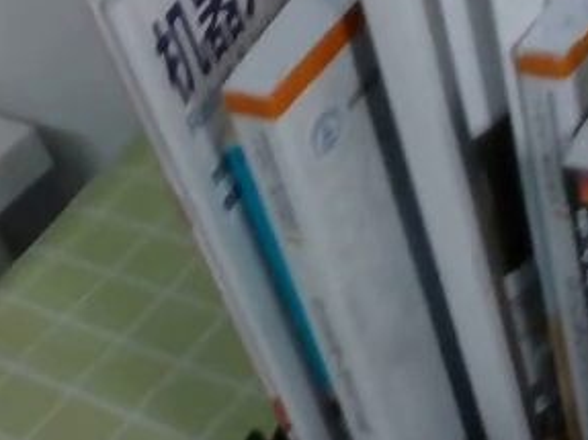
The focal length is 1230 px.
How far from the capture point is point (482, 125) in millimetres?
325

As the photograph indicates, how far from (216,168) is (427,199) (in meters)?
0.063

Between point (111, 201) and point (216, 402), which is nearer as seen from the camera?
point (216, 402)

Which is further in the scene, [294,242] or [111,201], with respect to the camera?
[111,201]

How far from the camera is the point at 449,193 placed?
33.3 centimetres

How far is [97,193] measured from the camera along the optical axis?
30.54 inches

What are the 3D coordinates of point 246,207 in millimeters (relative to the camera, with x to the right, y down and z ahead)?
(-14, -4, 368)

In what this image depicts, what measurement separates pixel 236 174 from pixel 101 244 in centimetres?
39.0

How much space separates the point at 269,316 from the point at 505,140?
10.4 cm

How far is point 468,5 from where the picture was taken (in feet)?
0.993

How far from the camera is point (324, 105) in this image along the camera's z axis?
1.081 feet

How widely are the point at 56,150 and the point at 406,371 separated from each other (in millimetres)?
573

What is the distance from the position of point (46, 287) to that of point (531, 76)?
0.472 meters

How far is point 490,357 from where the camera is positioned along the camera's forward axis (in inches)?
14.89

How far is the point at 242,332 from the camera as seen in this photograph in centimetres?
40.6

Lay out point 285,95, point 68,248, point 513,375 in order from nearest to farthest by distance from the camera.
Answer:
1. point 285,95
2. point 513,375
3. point 68,248

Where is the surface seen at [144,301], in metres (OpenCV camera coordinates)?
(-0.083, 0.046, 0.686)

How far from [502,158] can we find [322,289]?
0.212 feet

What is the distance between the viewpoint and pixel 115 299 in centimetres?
69.5

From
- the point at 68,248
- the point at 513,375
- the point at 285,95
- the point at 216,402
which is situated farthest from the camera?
the point at 68,248

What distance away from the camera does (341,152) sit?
34.0 cm

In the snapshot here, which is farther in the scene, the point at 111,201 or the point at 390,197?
the point at 111,201

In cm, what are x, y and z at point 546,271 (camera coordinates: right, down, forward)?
(6.9, 1.4, 33.9)
